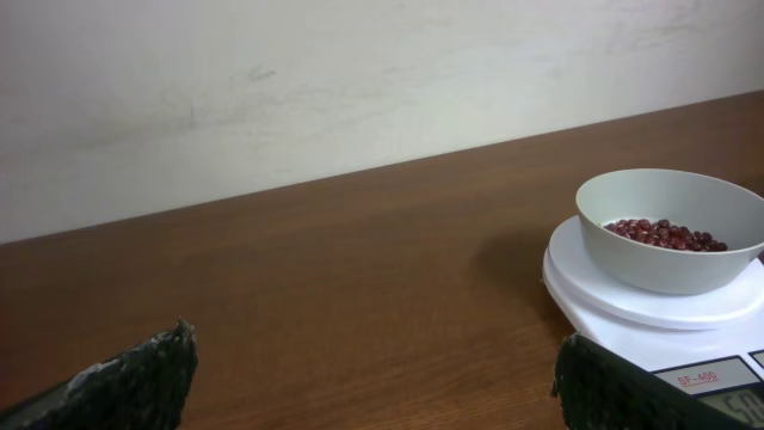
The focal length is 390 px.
- In this image, how far are the gripper's fingertips from the bowl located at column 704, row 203, in cm? Answer in a sentence.
- The separation between the fingertips and the bowl measures 33.1 cm.
- Distance from the jaw tips to the scale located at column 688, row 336 along the approach axis, in cm? Answer in a sentence.
- Along the tool axis, the scale sits beyond the tool tip by 12.3 cm.
- Could you tell me how far to the left or right the scale is from the fingers, in cm? Answer in a sentence.
- The side offset from the fingertips to the scale works out to 20.3 cm to the right.
